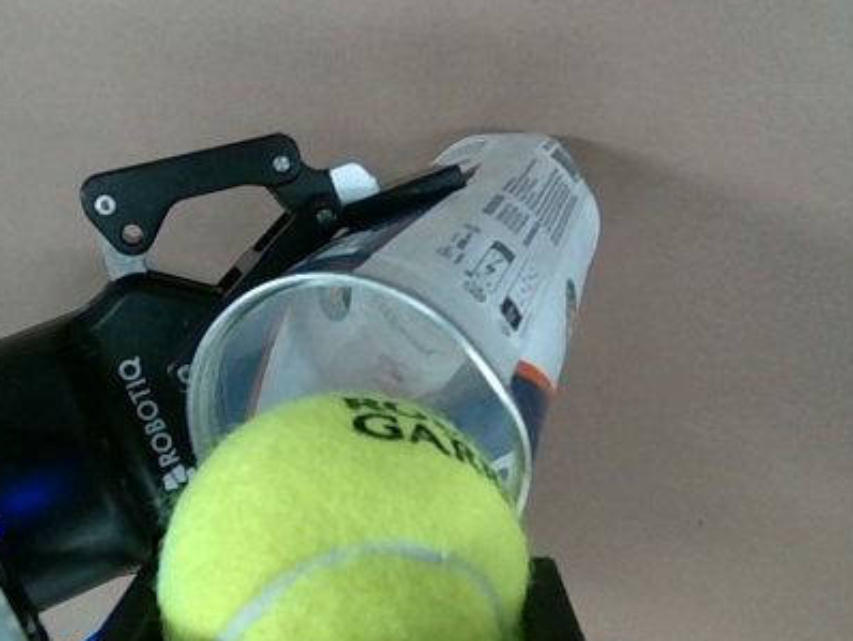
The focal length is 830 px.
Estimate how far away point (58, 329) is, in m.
0.207
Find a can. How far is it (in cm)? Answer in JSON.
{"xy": [444, 307], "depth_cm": 16.0}
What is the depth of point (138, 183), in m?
0.202
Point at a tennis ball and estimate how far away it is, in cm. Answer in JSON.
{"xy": [343, 571], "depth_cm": 11.8}
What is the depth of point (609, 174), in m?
0.343
